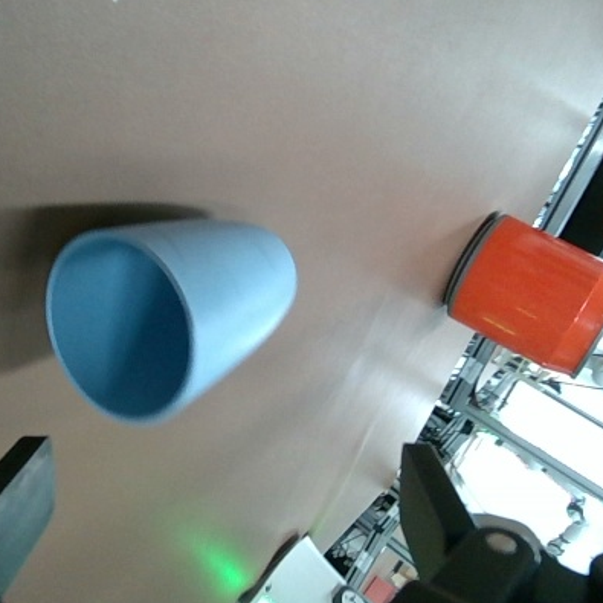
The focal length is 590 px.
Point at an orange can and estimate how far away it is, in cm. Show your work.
Position in the image: (525, 289)
Opposite edges: (506, 347), (561, 242)
Apparent size = √((561 − 506)² + (347 − 242)²) = 119 px
Physical size ≈ 16.4 cm
Distance from the camera = focal length × physical size / apparent size = 590 × 16.4 / 119 = 81.3 cm
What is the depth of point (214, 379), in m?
0.237
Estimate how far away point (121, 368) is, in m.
0.250
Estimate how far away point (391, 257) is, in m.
0.586
